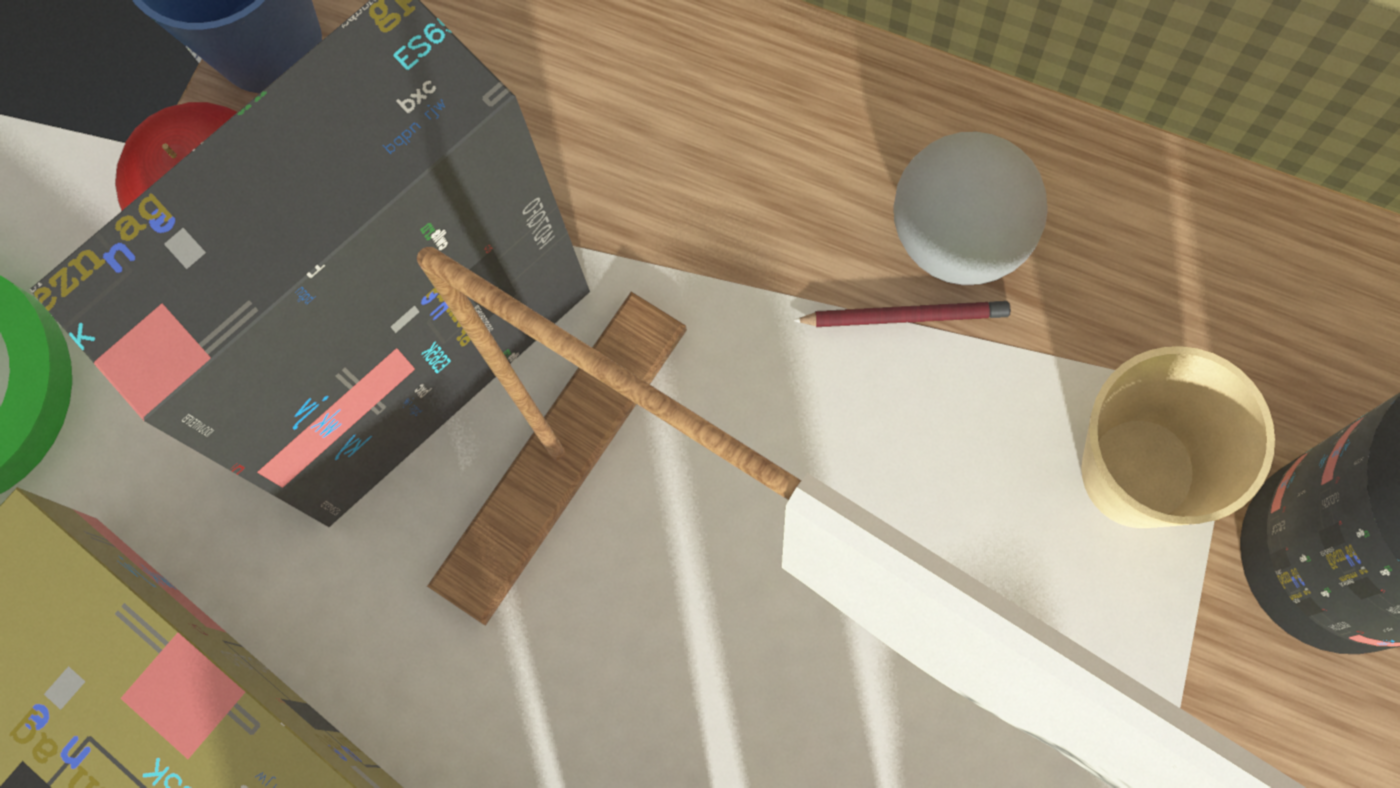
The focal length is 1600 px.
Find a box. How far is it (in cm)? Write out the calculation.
Position in the image: (317, 266)
Opposite edges: (157, 427), (521, 111)
Apparent size = sqrt((521 - 157)**2 + (427 - 111)**2) = 482 px
Real size ~ 15.8 cm
Distance = focal length * real size / apparent size = 1600 * 15.8 / 482 = 52.4 cm
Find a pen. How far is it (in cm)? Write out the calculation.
Position in the image: (907, 314)
Opposite edges: (794, 320), (1010, 308)
Apparent size = sqrt((1010 - 794)**2 + (320 - 308)**2) = 216 px
Real size ~ 9.7 cm
Distance = focal length * real size / apparent size = 1600 * 9.7 / 216 = 71.9 cm
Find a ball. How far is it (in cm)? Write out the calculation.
Position in the image: (970, 208)
Opposite edges: (902, 242), (1039, 173)
Apparent size = sqrt((1039 - 902)**2 + (242 - 173)**2) = 153 px
Real size ~ 6.4 cm
Distance = focal length * real size / apparent size = 1600 * 6.4 / 153 = 66.9 cm
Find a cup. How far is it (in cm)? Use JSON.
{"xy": [1176, 440], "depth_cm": 70.2}
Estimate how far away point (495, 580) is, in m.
0.694
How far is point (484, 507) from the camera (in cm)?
70.2
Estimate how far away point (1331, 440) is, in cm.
61.3
